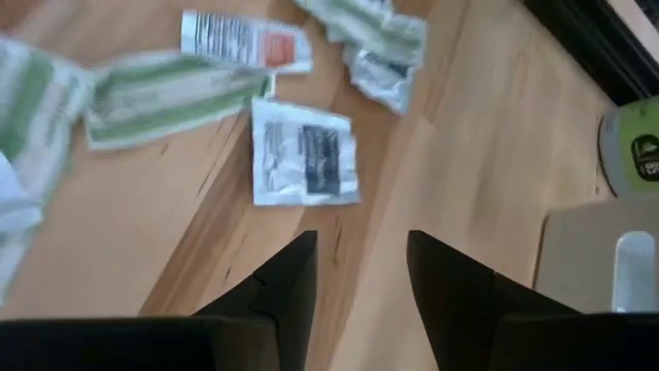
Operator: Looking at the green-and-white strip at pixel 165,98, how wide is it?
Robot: 1.3 in
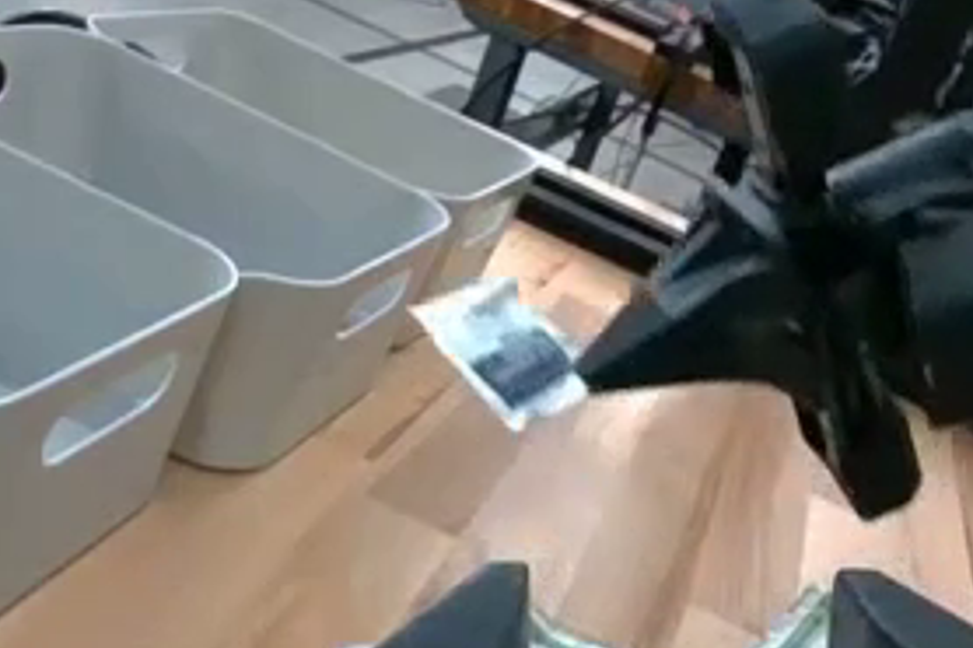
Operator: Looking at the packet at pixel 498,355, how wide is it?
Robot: 2.1 in
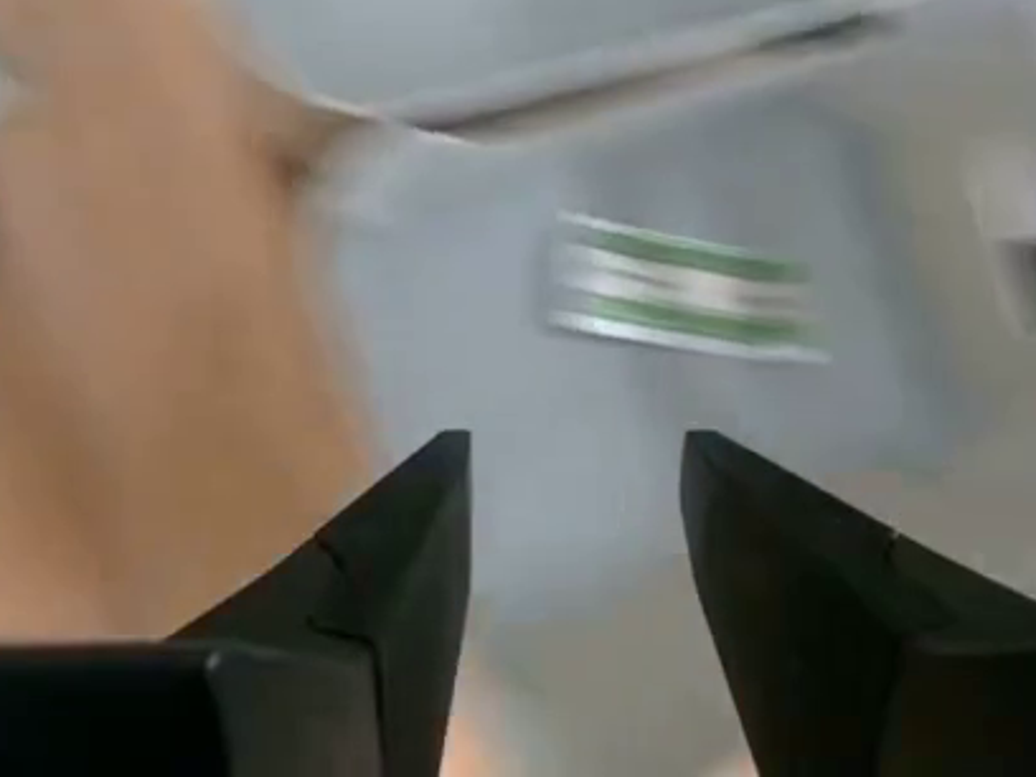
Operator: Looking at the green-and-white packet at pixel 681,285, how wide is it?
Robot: 1.3 in
